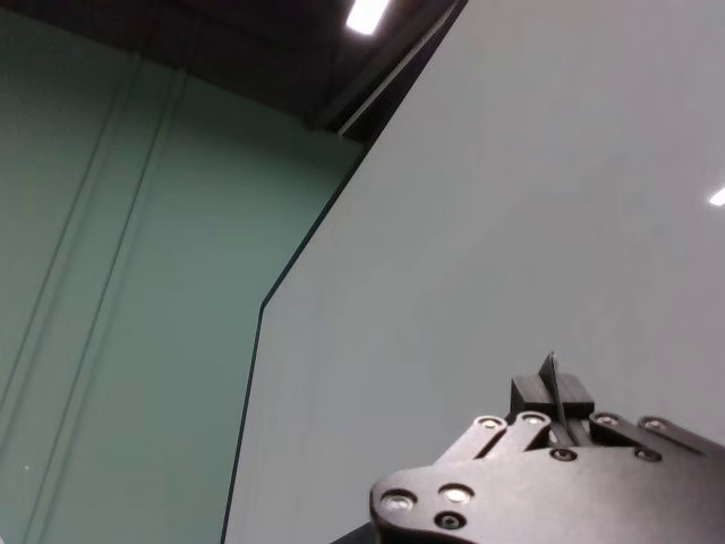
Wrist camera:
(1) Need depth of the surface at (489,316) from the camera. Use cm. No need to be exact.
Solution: About 39 cm.
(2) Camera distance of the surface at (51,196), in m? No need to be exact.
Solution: Estimated at 1.58 m.
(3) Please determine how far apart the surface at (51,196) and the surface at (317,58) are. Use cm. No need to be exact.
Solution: I get 113 cm.
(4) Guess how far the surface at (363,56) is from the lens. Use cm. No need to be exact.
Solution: Looks like 216 cm.
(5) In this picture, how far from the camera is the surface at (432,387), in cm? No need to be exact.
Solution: The camera is 43 cm from the surface at (432,387).
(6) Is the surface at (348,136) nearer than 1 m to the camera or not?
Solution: no
